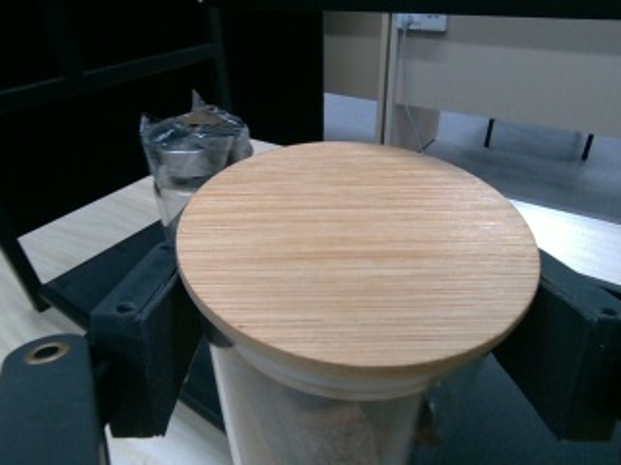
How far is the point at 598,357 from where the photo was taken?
0.06 meters

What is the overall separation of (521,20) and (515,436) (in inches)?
56.30

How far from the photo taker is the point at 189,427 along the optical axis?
0.21m

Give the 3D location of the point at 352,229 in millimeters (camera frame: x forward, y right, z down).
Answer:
(68, 7, 0)

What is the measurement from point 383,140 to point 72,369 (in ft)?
5.68

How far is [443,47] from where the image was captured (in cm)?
145.0

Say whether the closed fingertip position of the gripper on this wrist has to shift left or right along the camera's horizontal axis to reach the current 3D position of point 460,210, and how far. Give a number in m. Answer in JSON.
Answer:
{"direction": "right", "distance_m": 0.019}

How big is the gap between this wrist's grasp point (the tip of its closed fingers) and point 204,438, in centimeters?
14.4

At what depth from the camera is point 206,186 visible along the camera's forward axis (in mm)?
76

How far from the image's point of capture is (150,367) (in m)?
0.07

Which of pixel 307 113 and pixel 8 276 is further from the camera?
pixel 307 113

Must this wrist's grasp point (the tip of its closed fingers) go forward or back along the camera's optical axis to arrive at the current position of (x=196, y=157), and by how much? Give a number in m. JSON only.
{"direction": "forward", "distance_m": 0.094}

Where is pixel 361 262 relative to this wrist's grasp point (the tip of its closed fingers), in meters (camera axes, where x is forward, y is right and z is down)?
(-0.051, 0.001, -0.002)

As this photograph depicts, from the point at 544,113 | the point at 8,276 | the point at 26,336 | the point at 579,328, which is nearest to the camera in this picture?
the point at 579,328

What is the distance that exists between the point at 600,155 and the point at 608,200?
1.434 feet

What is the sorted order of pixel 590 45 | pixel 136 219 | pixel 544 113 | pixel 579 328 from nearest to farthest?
pixel 579 328 < pixel 136 219 < pixel 590 45 < pixel 544 113

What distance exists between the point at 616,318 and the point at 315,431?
4.8 centimetres

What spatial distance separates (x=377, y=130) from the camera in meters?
1.69

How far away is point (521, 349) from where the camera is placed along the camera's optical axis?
78 mm

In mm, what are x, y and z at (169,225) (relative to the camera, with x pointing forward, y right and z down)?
(236, -79, -4)

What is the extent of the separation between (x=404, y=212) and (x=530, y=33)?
1.50 meters

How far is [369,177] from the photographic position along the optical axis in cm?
8.1

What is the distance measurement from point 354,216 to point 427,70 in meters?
1.61

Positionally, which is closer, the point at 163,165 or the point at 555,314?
the point at 555,314

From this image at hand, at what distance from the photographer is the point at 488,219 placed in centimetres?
7.1

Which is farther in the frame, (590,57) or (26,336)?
(590,57)

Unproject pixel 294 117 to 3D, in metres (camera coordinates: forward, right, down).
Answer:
(1.362, -0.053, -0.373)
